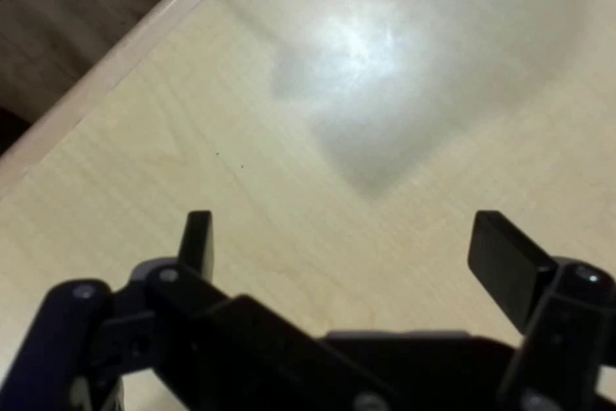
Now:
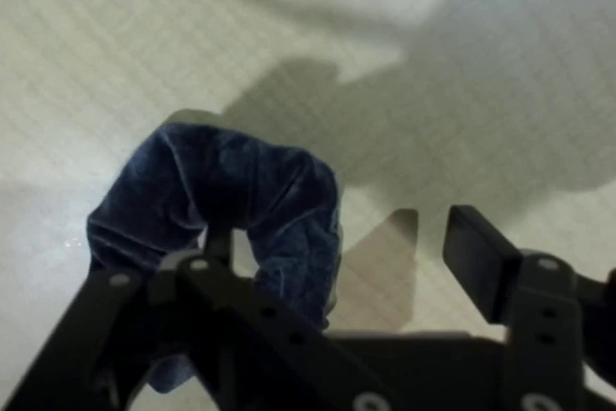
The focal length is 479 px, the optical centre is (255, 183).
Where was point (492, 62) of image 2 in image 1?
hidden
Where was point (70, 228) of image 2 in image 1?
out of view
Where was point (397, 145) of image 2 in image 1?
hidden
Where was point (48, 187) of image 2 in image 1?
out of view
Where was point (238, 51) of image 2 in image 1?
hidden
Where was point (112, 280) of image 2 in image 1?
on the gripper
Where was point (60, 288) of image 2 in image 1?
out of view
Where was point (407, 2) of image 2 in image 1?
hidden
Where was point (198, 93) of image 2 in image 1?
hidden
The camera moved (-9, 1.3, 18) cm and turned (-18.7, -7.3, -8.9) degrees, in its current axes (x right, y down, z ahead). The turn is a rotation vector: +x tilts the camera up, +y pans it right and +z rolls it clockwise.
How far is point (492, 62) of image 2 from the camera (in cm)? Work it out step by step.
Same point in image 1: hidden, so can't triangulate
Estimated depth ≈ 16.7 cm
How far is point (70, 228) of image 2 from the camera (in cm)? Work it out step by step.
Same point in image 1: out of view, so can't triangulate
Estimated depth ≈ 18.3 cm
